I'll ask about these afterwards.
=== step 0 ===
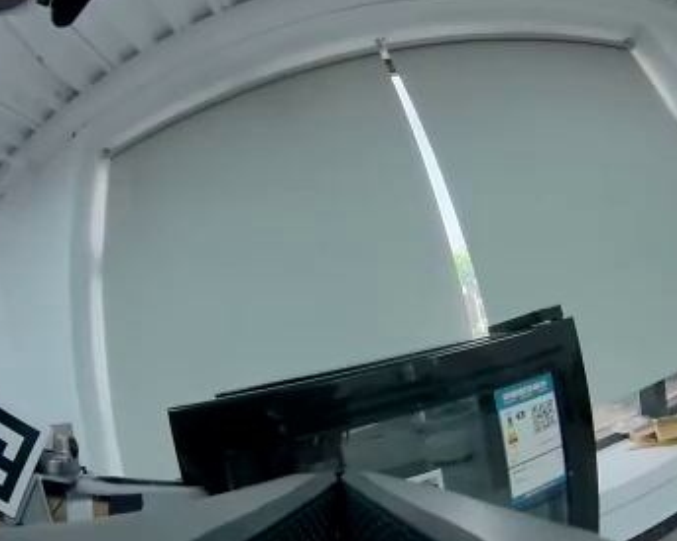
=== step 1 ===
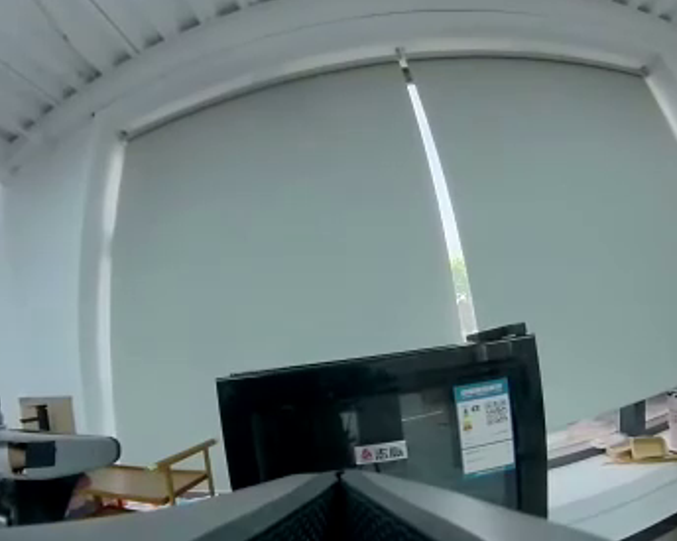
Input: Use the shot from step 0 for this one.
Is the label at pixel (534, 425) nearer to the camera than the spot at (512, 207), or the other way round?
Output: The label at pixel (534, 425).
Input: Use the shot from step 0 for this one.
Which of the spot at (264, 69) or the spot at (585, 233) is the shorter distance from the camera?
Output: The spot at (585, 233).
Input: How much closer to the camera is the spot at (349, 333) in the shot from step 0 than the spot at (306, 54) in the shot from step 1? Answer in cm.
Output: 37.8 cm.
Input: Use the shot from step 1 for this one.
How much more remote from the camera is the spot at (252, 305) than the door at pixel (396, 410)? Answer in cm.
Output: 96.2 cm.
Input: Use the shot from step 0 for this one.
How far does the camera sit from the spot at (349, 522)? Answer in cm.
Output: 8.0 cm.
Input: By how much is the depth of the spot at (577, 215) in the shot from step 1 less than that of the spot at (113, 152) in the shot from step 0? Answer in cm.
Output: 46.5 cm.
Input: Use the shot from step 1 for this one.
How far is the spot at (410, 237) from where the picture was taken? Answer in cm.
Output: 124.2 cm.
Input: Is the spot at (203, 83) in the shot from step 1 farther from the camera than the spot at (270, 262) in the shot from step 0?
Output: Yes.
